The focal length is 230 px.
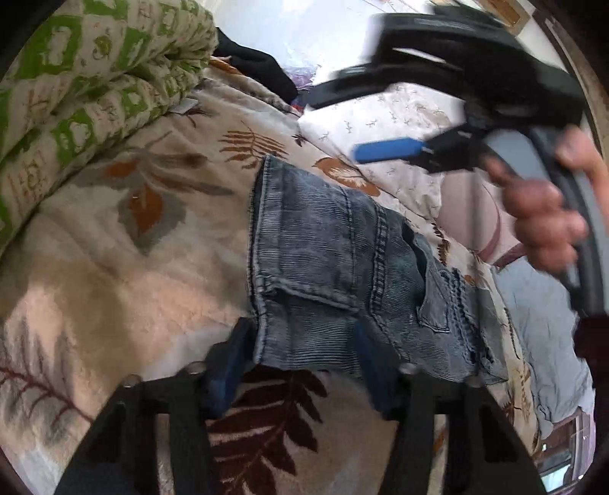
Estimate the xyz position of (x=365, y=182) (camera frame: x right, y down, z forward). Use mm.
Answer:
(125, -155, 423)

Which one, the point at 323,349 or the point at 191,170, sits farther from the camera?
the point at 191,170

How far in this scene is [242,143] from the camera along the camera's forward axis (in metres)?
0.271

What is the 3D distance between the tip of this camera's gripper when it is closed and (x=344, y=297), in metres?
0.031

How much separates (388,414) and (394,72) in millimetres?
151

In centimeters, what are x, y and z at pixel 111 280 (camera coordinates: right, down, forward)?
(-10.1, 1.0, 9.4)

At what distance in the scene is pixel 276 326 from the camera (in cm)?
11.3

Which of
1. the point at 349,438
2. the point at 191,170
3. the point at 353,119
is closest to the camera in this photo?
the point at 349,438

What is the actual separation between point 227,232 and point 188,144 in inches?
5.21

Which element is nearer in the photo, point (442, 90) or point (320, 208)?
point (442, 90)

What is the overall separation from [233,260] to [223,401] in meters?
0.103

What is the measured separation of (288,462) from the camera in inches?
3.48

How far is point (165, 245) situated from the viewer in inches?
5.05

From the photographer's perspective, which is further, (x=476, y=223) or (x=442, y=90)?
(x=476, y=223)

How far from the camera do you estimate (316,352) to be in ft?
0.382

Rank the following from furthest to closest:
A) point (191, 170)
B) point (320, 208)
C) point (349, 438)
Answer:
point (191, 170) > point (320, 208) > point (349, 438)

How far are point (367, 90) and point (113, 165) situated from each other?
0.193 metres

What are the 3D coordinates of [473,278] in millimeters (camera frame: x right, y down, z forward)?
(423, 40, 460)

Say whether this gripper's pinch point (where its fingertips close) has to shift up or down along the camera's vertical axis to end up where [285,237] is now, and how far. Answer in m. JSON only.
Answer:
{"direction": "up", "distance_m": 0.049}

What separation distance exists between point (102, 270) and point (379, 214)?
0.660 feet

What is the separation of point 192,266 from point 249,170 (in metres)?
0.149

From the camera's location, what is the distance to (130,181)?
0.139m

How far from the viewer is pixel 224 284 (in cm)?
13.7

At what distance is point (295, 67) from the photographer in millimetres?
431

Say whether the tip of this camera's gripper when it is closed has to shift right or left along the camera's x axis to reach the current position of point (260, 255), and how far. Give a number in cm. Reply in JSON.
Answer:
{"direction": "left", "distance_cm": 2.2}

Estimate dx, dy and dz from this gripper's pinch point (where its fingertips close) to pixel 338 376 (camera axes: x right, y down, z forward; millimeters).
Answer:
(25, 40, 9)

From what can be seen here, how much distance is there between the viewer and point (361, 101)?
1.211 feet
